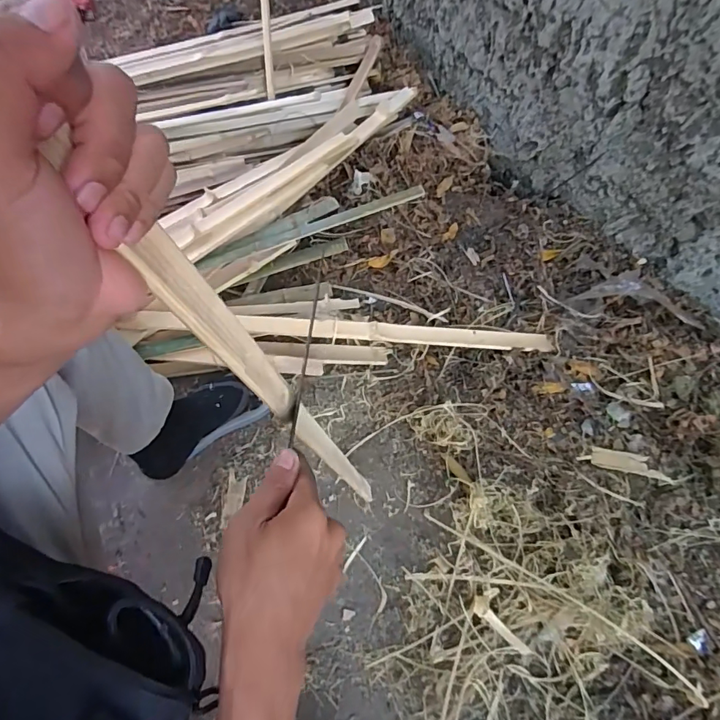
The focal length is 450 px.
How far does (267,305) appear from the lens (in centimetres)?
81.4

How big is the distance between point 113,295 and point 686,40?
0.804 m

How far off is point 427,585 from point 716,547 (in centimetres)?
42.2

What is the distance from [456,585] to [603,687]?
23.0 centimetres

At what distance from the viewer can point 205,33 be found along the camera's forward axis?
3.407 feet

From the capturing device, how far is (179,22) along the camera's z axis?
3.505 ft

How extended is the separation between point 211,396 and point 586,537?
0.608m

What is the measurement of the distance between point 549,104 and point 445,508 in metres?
0.740

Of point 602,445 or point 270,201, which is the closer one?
point 602,445

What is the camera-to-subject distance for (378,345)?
84.3cm

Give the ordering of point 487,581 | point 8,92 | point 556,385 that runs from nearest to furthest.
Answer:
point 8,92 → point 487,581 → point 556,385

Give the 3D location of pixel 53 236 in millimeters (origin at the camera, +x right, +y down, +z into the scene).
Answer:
(-106, -43, 153)

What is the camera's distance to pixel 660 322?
2.533 ft

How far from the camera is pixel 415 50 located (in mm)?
1051

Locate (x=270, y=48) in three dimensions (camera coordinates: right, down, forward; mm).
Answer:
(-187, -652, 950)

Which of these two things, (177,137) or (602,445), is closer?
(602,445)

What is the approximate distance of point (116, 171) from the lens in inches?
6.80

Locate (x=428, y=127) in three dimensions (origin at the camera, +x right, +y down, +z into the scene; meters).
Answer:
(0.141, -0.483, 0.954)

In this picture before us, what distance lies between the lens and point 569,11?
28.69 inches

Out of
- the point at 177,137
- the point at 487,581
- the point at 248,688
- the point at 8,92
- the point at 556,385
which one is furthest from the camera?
the point at 177,137

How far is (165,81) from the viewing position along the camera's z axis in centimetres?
94.4

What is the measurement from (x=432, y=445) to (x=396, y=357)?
171mm

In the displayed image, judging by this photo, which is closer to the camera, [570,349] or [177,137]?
[570,349]
